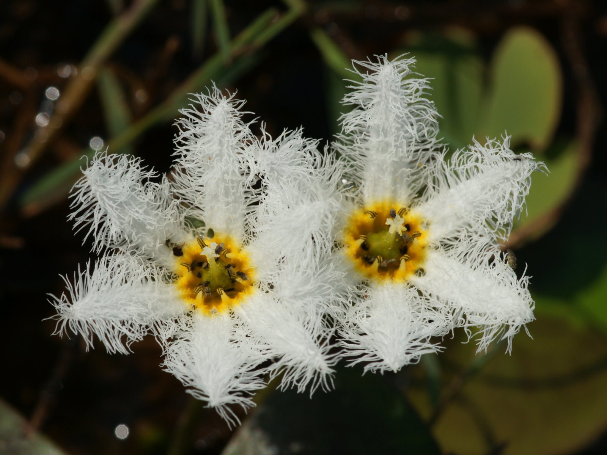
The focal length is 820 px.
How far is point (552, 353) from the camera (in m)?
0.05
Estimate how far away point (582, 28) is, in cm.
5.7
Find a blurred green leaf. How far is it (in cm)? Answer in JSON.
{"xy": [172, 104], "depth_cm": 4.9}
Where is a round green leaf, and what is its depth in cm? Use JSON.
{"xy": [523, 90], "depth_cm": 5.2}
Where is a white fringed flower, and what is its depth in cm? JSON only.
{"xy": [217, 262], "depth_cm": 4.0}
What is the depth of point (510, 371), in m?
0.05
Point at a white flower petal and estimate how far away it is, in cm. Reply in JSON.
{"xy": [215, 161], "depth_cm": 3.8}
